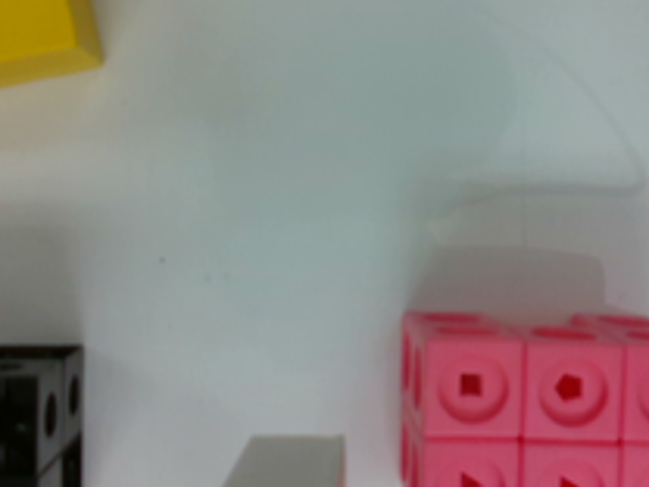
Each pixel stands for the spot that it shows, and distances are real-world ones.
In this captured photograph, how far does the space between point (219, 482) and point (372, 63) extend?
0.333 ft

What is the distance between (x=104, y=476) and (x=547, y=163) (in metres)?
0.123

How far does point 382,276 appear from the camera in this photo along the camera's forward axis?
22.1 centimetres

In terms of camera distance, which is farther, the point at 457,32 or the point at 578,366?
the point at 457,32

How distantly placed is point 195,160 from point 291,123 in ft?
0.077

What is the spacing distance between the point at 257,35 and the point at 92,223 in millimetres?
56

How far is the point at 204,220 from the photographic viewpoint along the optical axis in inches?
8.64

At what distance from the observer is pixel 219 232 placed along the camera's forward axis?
0.220 m

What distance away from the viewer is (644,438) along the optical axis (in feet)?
0.605

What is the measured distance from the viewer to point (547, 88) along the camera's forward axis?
22.0 cm

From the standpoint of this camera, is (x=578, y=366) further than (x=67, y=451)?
No

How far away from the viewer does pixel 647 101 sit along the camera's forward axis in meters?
0.220

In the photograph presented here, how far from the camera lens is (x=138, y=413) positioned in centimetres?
22.1

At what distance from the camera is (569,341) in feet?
0.611

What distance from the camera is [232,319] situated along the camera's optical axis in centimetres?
22.1

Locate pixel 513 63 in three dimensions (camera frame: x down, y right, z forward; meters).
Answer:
(-0.042, 0.044, 0.219)

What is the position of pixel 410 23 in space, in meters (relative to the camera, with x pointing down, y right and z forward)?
(-0.051, 0.020, 0.218)

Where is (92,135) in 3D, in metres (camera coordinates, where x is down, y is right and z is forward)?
(-0.024, -0.052, 0.218)
